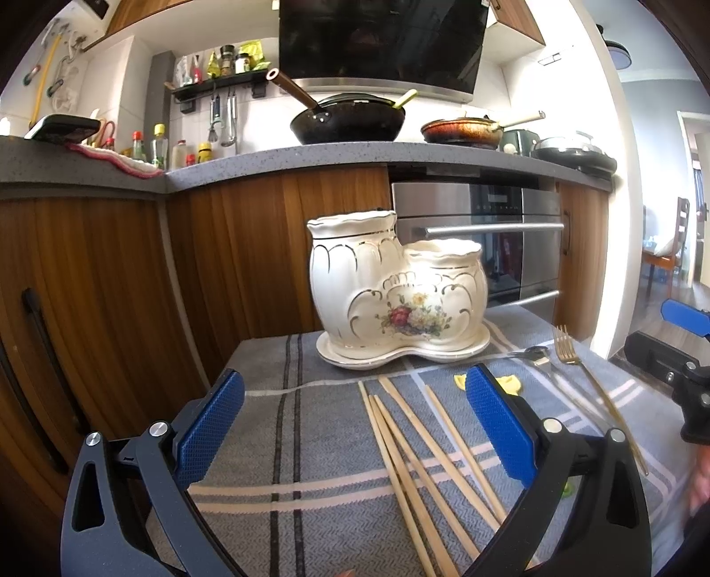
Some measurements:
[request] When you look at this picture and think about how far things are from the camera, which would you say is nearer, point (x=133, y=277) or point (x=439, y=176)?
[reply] Point (x=133, y=277), I think.
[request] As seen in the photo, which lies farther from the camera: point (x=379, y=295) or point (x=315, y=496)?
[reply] Point (x=379, y=295) is the more distant one.
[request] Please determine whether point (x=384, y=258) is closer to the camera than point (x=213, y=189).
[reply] yes
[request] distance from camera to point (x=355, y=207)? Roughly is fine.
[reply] Around 529 mm.
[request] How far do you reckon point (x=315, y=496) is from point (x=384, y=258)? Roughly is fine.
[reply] Estimated: 191 mm.
